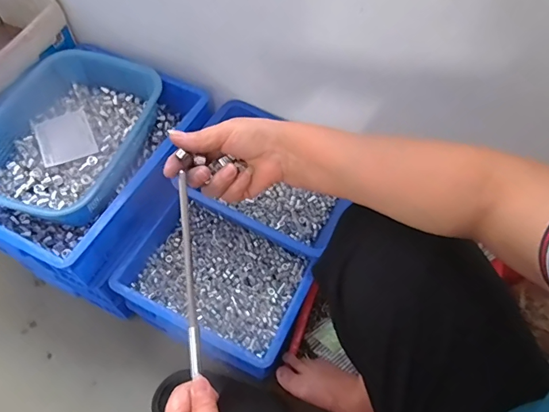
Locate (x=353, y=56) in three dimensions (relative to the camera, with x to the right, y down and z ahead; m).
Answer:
(0.121, -0.231, 0.655)

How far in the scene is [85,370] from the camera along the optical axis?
2.665 feet

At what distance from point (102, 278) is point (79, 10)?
517mm

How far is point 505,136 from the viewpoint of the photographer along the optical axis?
2.082 ft

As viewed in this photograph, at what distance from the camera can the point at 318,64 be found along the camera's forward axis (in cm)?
69.1

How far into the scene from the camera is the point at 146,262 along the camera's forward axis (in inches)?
30.91

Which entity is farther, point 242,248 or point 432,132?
point 242,248

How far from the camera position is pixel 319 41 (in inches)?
25.91

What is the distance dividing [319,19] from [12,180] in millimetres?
576

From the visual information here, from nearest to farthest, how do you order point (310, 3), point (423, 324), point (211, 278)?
point (423, 324)
point (310, 3)
point (211, 278)

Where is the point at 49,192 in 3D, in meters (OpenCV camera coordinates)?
(-0.380, -0.023, 0.718)

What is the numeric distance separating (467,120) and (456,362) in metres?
0.402

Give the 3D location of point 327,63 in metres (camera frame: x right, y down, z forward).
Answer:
(0.085, -0.229, 0.684)

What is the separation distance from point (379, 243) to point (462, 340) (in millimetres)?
114

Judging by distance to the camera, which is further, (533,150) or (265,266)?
(265,266)

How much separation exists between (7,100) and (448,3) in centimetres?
72.6

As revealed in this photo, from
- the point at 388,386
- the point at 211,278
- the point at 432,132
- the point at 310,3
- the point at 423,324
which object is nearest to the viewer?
the point at 423,324

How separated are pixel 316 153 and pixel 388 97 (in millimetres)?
331

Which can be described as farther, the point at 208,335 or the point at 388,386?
the point at 208,335

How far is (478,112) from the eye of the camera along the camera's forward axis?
2.070 feet

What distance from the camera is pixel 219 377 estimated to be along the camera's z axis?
774mm

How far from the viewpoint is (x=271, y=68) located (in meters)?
0.730

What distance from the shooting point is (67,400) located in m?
0.803
